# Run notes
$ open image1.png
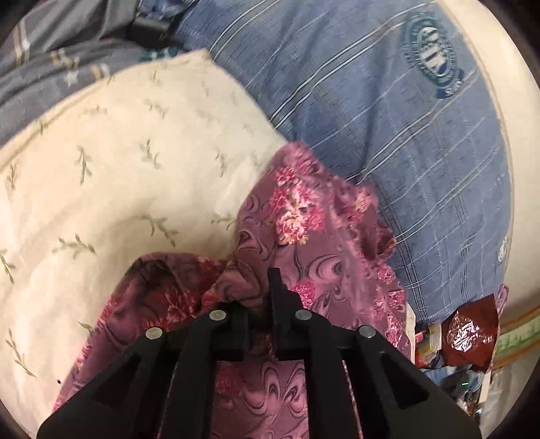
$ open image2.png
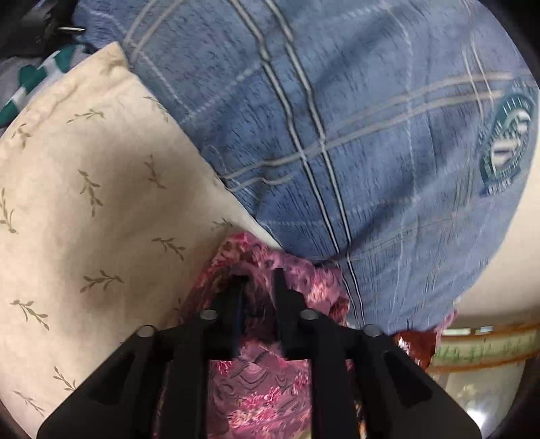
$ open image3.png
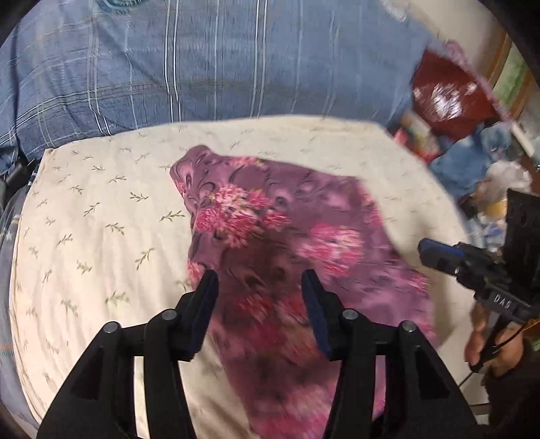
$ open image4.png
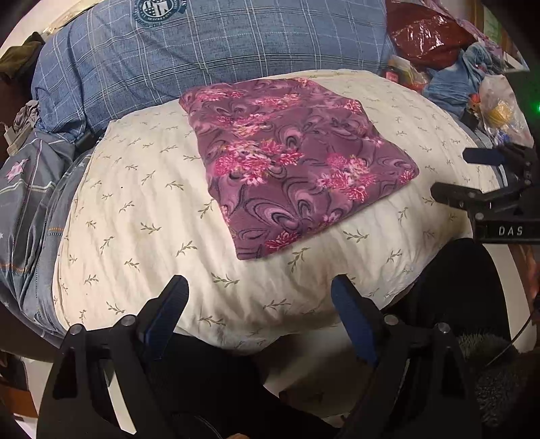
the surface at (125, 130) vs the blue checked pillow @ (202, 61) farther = The blue checked pillow @ (202, 61)
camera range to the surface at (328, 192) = 16.7 cm
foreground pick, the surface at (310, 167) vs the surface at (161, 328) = The surface at (161, 328)
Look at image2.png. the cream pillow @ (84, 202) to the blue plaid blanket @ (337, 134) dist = 16.5 cm
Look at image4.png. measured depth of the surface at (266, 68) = 42.0 cm
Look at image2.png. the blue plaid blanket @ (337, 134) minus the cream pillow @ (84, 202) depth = 4.5 cm
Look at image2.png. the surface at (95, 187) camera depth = 8.9 cm
